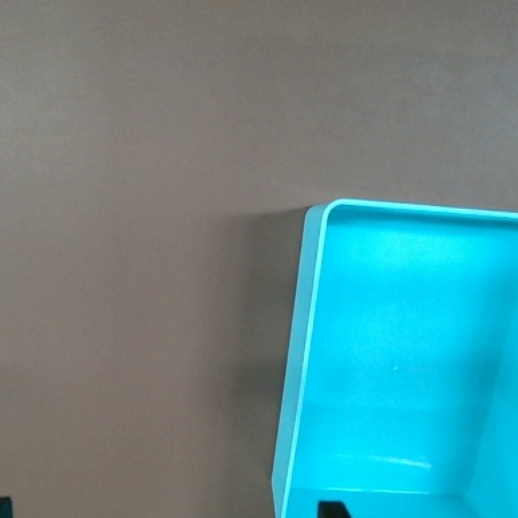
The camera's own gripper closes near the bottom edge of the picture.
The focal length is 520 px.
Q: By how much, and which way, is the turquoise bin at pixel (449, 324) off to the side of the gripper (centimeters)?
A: right by 25.9 cm
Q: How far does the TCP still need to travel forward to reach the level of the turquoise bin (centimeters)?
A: 35.4 cm
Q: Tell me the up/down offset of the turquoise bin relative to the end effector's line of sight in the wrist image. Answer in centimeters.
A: up by 1.7 cm
